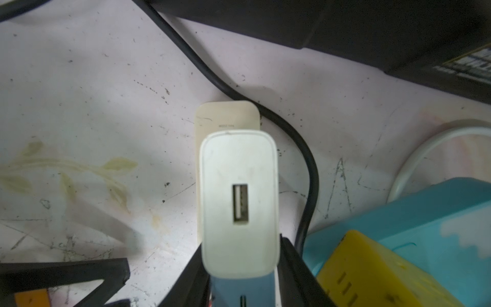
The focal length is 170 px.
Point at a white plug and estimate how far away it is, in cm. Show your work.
Position in the image: (237, 154)
Opposite edges: (201, 205), (278, 203)
Size in the image = √((278 - 201)² + (205 - 203)²) = 77 px
Real size ≈ 2.5 cm
Distance = focal length × real size / size in the image = 170 × 2.5 / 77 = 5.5 cm
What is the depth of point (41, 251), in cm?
14.6
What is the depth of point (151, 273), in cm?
14.7
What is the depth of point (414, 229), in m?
0.107
